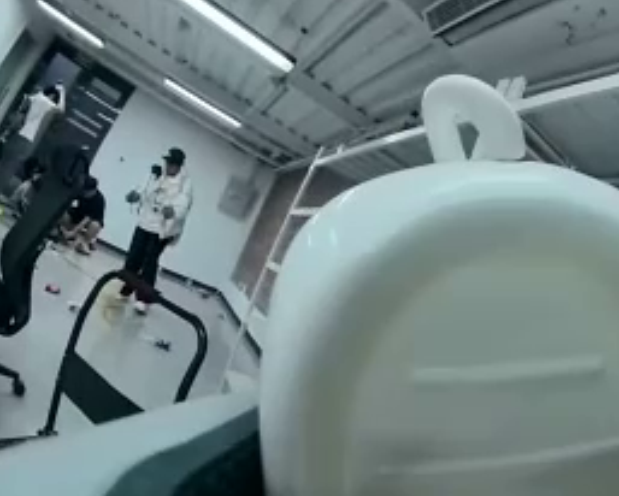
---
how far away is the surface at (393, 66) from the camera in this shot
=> Around 2730 mm
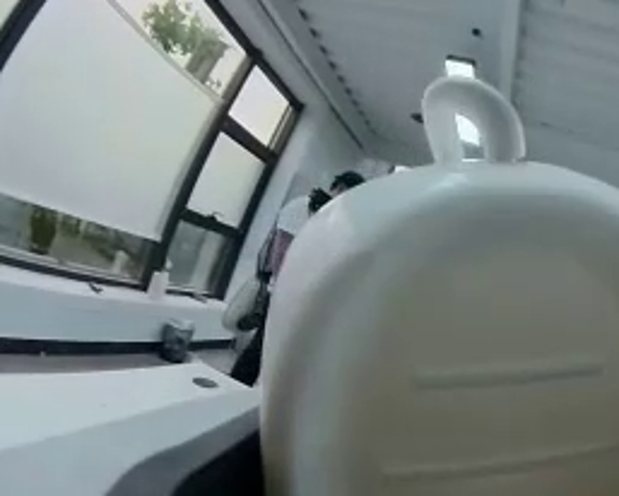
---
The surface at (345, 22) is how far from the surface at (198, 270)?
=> Around 2456 mm
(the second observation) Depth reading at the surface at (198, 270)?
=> Around 3584 mm
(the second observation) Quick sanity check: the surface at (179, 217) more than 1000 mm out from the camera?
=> Yes
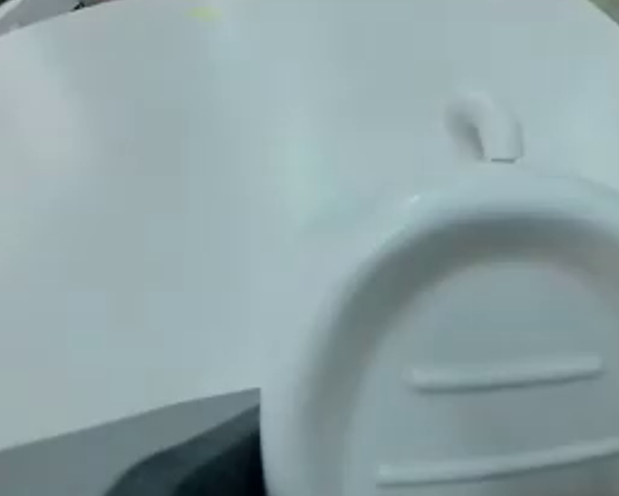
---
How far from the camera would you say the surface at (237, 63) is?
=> Around 251 mm
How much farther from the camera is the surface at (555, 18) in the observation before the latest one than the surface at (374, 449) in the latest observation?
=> 1424 mm
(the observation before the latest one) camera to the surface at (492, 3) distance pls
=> Around 1683 mm
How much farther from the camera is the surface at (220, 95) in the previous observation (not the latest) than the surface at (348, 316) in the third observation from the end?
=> 3030 mm
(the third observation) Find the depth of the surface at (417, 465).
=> Around 70 mm
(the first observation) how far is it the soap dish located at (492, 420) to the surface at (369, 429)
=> Around 26 mm
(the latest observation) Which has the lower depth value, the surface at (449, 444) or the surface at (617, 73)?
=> The surface at (449, 444)
